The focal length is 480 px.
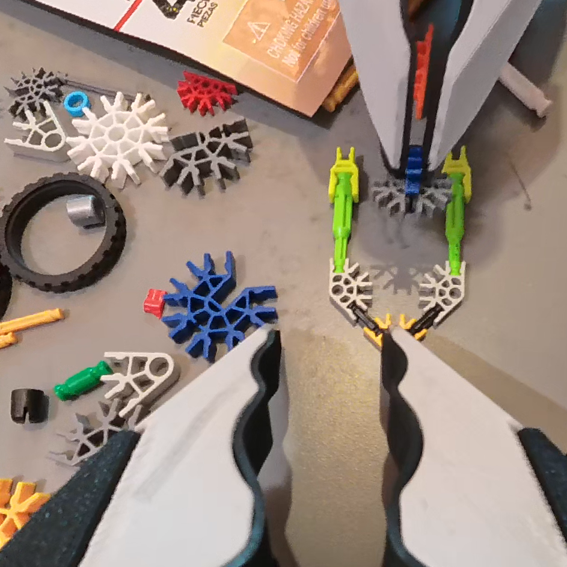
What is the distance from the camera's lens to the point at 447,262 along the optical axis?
160 mm

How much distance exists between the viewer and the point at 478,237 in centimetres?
16.5

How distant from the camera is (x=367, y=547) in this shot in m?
0.13

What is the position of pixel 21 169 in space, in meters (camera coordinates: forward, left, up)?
(0.208, 0.097, 0.039)

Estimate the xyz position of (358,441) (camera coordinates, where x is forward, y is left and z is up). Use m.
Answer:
(0.141, -0.024, -0.049)

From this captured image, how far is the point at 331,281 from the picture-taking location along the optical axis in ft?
0.53

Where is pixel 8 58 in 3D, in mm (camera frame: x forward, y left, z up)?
(235, 109, 86)

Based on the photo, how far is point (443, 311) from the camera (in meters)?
0.15

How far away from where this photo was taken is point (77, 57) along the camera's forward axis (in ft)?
0.75

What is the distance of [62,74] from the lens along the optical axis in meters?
0.22

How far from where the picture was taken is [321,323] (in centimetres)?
16.1

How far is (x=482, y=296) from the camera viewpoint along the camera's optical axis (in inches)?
6.12
